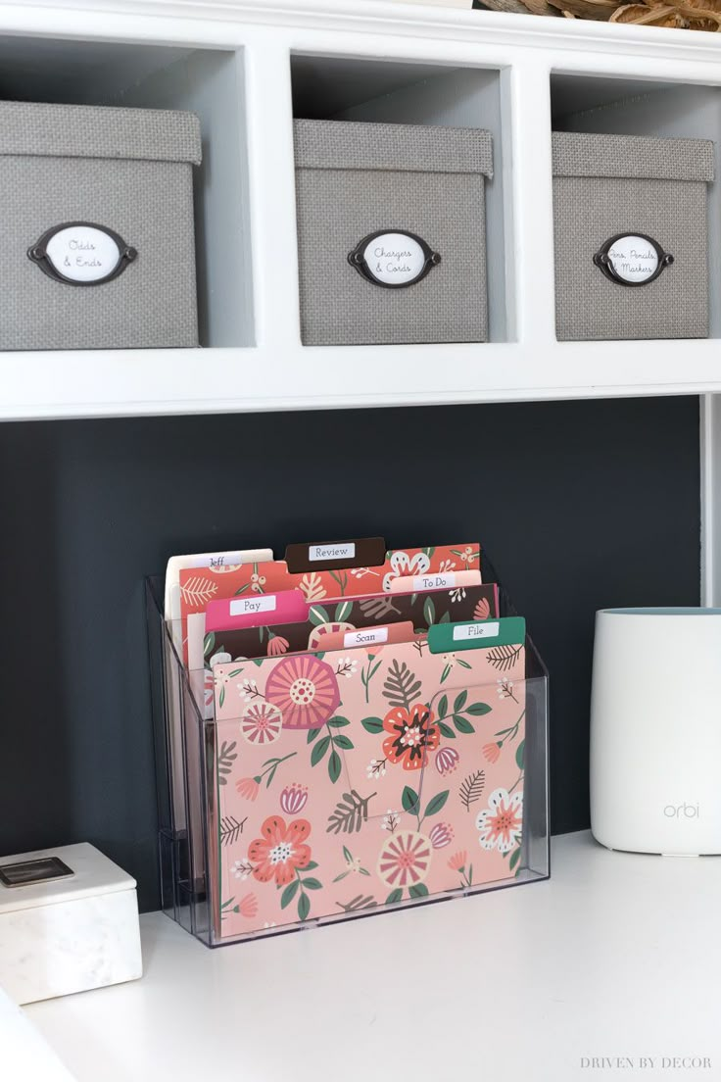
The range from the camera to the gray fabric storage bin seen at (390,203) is 1.57m.
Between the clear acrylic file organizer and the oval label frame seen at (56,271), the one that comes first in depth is the oval label frame.
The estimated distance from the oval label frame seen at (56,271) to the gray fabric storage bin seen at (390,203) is 0.29m.
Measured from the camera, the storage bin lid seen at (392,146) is 1.57m away.
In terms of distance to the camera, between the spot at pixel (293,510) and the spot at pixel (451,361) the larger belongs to the spot at pixel (293,510).
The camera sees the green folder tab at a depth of 1.74m.
